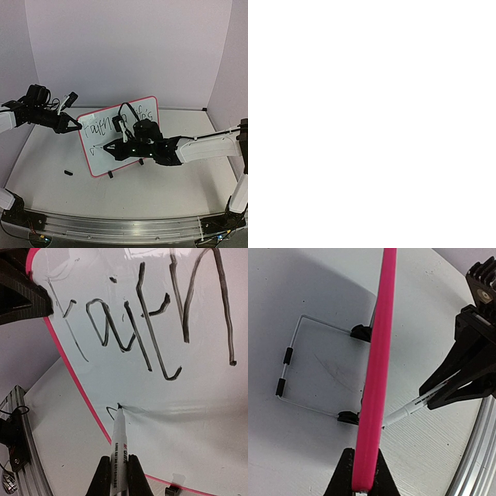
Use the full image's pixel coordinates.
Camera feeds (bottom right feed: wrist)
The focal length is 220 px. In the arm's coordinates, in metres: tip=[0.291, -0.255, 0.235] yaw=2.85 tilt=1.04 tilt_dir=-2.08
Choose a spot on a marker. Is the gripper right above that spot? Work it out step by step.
Marker: at (411, 409)
Going straight down, the gripper lands at: (307, 459)
Gap right in the picture ≈ 0.066 m
Gap up in the picture ≈ 0.043 m
Picture right, in the arm's axes = (cos(yaw), sin(yaw)) = (cos(2.85), sin(2.85)) = (-0.958, 0.287)
Picture up, in the arm's axes = (-sin(yaw), cos(yaw)) = (-0.287, -0.958)
Move = gap right × picture right + gap up × picture up = 0.066 × (-0.958, 0.287) + 0.043 × (-0.287, -0.958) = (-0.076, -0.022) m
Goal = tip + move = (0.291, -0.255) + (-0.076, -0.022) = (0.215, -0.277) m
Length of the move = √((-0.076)² + (-0.022)²) = 0.079 m
Lined up (within 0.02 m)? 0.079 ≥ 0.02, so no
